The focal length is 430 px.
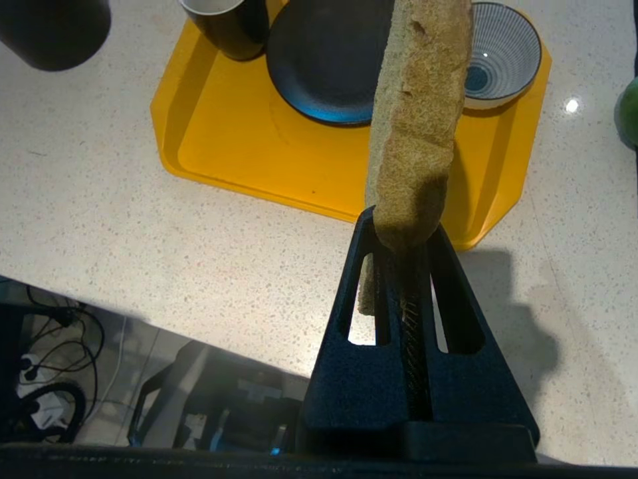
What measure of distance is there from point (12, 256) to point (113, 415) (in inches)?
38.55

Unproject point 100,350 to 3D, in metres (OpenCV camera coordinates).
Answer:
(-0.680, 0.348, 1.406)

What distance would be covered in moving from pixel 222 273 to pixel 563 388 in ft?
1.250

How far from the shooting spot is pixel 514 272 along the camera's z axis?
441mm

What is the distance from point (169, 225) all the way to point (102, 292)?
108mm

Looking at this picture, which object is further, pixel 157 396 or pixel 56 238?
pixel 157 396

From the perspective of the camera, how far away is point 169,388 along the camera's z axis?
1117 mm

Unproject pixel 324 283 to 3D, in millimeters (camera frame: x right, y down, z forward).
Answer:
(8, 48, 475)

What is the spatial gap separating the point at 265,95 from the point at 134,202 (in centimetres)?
20.4

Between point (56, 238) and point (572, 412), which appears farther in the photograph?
point (56, 238)

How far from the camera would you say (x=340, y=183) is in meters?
0.495

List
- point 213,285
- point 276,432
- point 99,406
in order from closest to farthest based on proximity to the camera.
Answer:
point 213,285
point 276,432
point 99,406

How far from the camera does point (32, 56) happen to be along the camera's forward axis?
1.890ft

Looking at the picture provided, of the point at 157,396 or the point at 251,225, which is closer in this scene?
the point at 251,225

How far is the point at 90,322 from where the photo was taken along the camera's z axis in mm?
1428

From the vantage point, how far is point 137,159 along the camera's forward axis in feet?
1.802

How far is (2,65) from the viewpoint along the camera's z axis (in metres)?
0.615

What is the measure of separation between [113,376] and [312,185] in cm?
118.0

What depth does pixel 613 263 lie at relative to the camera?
42.5cm

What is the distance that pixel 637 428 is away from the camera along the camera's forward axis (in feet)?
1.277

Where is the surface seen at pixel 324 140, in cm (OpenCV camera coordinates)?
(0.8, -11.7, 51.0)

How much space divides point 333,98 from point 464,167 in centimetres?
17.3

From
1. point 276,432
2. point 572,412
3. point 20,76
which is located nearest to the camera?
point 572,412
